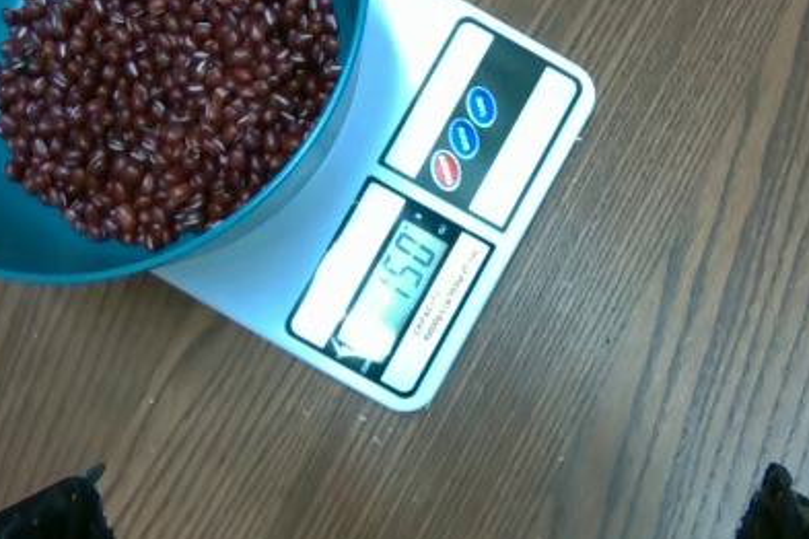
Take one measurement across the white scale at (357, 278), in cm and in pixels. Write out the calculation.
Actual size ~ 15.1 cm
Edges: (287, 349), (481, 12)
Size in pixels = sqrt((481 - 287)**2 + (349 - 12)**2) = 389 px
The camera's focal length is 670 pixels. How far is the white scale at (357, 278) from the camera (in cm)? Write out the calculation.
Depth = focal length * actual size / size in pixels = 670 * 15.1 / 389 = 26.0 cm
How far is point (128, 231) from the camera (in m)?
0.23
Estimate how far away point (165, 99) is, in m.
0.23
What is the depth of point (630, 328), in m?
0.26
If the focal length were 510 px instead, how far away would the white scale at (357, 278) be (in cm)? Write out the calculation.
Depth = focal length * actual size / size in pixels = 510 * 15.1 / 389 = 19.8 cm
